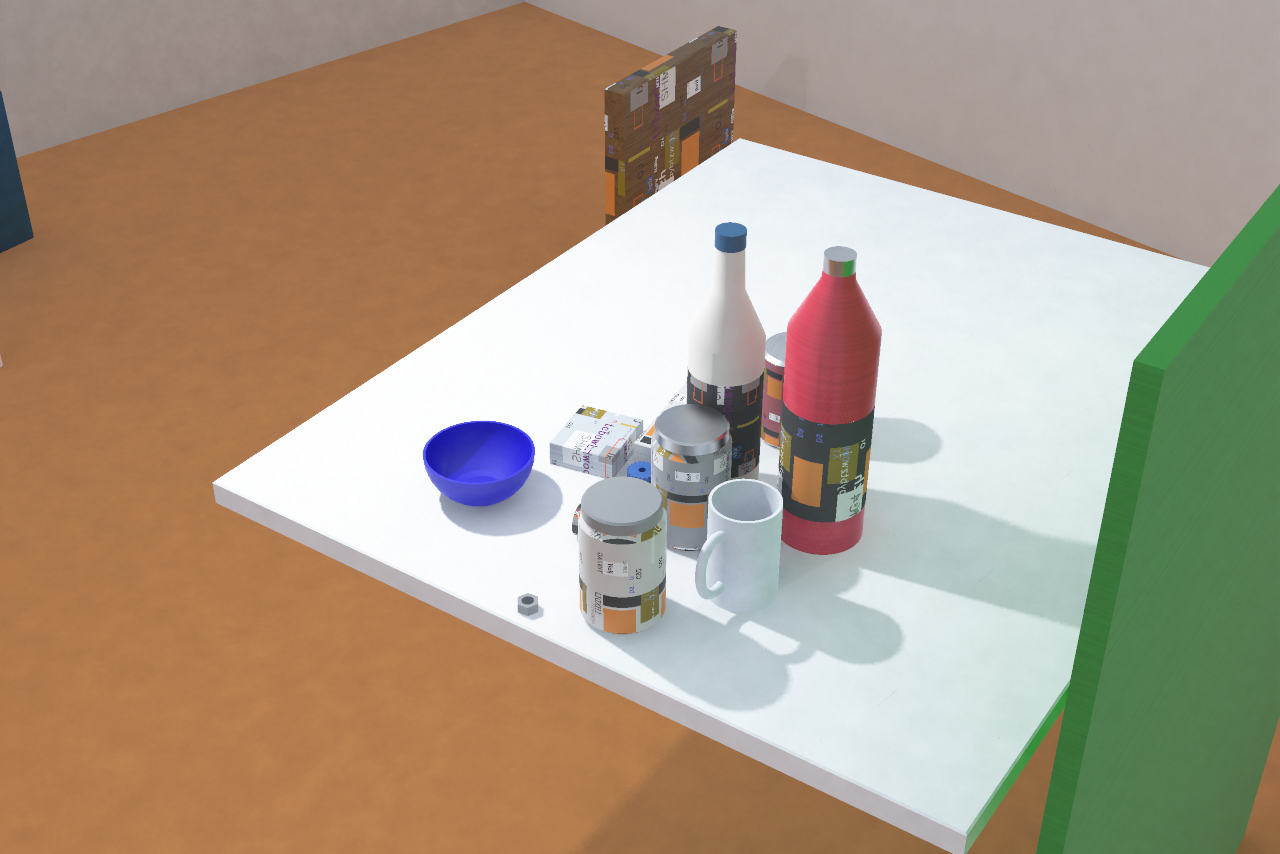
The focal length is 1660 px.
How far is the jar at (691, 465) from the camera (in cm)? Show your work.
Actual size ≈ 14.4 cm
Opposite edges: (691, 404), (691, 550)
Apparent size = 550 - 404 = 146 px
Distance from the camera = focal length * actual size / apparent size = 1660 * 14.4 / 146 = 163.7 cm
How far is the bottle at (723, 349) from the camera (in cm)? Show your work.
Actual size ≈ 7.4 cm
Opposite edges: (688, 349), (764, 351)
Apparent size = sqrt((764 - 688)^2 + (351 - 349)^2) = 76 px
Distance from the camera = focal length * actual size / apparent size = 1660 * 7.4 / 76 = 161.6 cm
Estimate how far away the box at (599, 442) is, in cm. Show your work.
Actual size ≈ 8.2 cm
Opposite edges: (558, 432), (633, 451)
Apparent size = sqrt((633 - 558)^2 + (451 - 432)^2) = 77 px
Distance from the camera = focal length * actual size / apparent size = 1660 * 8.2 / 77 = 176.8 cm
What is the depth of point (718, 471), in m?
1.593
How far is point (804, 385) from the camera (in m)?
1.540
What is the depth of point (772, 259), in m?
2.149
